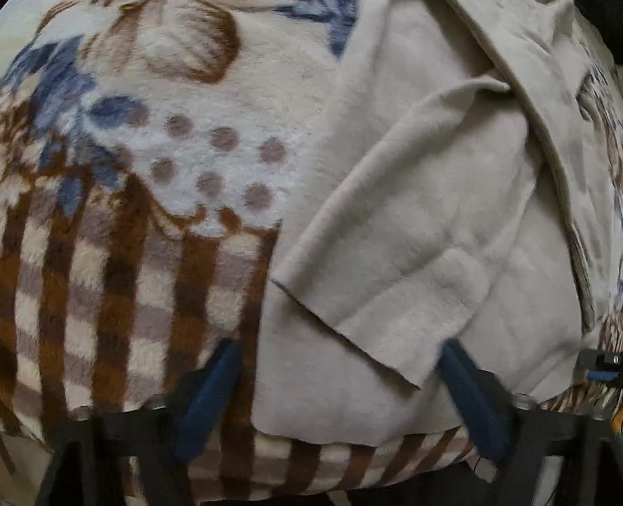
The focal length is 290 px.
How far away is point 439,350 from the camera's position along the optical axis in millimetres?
102

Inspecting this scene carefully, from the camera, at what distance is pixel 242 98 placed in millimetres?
99

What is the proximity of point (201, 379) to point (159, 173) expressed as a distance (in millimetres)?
70

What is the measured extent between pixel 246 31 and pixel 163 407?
0.454 ft

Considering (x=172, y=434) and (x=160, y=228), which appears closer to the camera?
(x=172, y=434)

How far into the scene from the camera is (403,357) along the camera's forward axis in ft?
0.331

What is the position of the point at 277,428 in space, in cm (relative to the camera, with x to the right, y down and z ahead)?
(-1.4, 6.5, 9.4)

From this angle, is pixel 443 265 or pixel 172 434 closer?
pixel 172 434

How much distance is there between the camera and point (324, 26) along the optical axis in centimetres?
10.9

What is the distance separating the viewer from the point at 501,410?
0.058 m

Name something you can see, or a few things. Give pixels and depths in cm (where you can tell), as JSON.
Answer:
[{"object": "beige garment", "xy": [431, 204]}, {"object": "fleecy floral blanket", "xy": [145, 152], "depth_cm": 8.7}]

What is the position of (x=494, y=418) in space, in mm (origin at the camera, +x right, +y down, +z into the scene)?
(47, 44, 57)

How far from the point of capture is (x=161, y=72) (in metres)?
0.085

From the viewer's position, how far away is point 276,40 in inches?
3.98

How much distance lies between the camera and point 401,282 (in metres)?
0.107

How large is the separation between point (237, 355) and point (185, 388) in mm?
28

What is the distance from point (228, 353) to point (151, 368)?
0.033m
